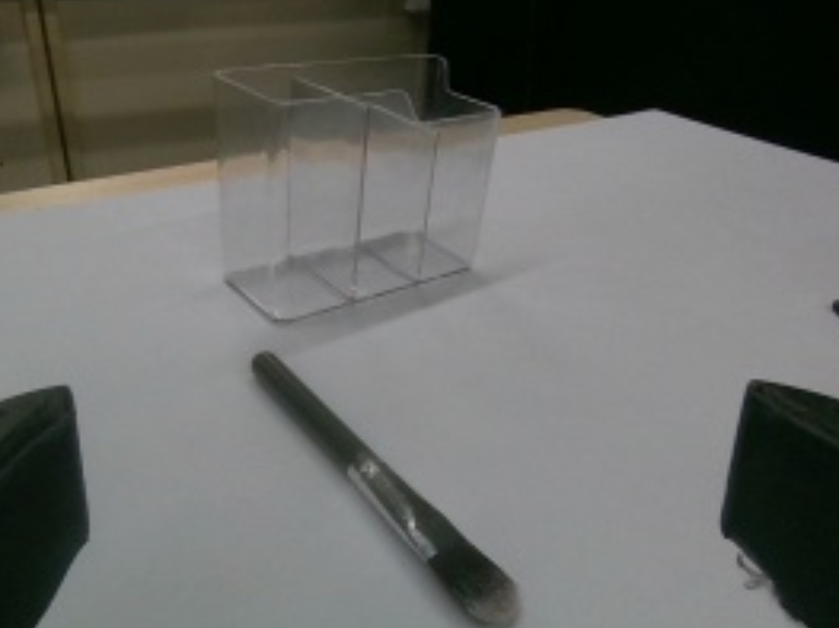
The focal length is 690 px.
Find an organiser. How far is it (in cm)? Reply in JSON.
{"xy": [355, 148], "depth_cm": 29.2}
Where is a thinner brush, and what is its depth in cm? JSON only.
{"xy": [473, 581], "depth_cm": 19.6}
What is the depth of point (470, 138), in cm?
32.8
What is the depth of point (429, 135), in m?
0.312
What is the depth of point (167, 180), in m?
0.534
